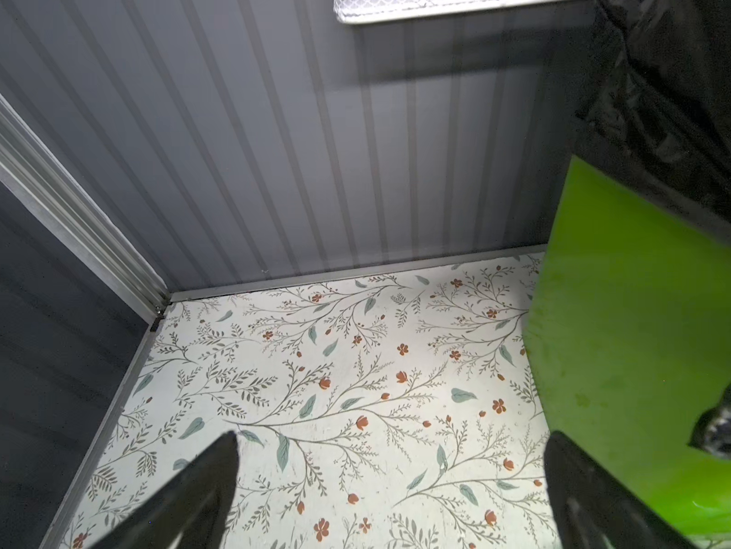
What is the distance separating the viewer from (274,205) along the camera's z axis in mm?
496

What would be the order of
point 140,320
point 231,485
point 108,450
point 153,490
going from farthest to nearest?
point 140,320, point 108,450, point 153,490, point 231,485

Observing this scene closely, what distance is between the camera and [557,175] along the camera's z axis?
46.5 cm

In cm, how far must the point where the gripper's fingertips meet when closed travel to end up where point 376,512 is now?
29.4

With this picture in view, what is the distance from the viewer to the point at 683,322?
0.15m

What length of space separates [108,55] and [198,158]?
12.3cm

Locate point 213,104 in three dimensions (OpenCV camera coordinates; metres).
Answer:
(-0.185, -0.195, 0.395)

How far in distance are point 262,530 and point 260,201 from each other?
394 mm

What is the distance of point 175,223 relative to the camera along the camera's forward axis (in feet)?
1.69

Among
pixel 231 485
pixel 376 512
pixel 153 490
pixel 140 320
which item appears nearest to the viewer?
pixel 231 485

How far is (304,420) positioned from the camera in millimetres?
400

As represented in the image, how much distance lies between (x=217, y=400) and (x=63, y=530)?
0.18 m

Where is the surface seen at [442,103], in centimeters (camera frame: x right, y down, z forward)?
(10.2, -20.7, 39.2)

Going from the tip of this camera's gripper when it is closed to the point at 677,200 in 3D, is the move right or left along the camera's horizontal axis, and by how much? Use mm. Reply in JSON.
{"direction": "right", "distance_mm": 139}

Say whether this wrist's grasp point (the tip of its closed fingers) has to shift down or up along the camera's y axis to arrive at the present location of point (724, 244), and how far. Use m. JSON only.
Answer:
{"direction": "up", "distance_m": 0.062}

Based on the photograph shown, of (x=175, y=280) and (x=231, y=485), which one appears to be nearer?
(x=231, y=485)

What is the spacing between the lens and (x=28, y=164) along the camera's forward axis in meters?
0.42

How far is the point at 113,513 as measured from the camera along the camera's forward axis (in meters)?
0.37

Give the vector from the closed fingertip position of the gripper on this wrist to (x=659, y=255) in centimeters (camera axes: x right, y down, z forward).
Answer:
(16.0, -6.1, 6.8)

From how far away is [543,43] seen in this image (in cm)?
34.6

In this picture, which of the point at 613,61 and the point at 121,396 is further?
the point at 121,396

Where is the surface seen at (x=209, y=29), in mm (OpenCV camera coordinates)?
(-164, -245, 343)

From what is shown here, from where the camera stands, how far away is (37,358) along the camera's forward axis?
1.402 feet

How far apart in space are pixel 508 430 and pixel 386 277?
280mm

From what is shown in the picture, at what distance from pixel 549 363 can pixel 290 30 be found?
1.461 ft

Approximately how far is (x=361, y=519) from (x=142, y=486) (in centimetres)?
26.4

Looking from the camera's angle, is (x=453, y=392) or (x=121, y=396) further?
(x=121, y=396)
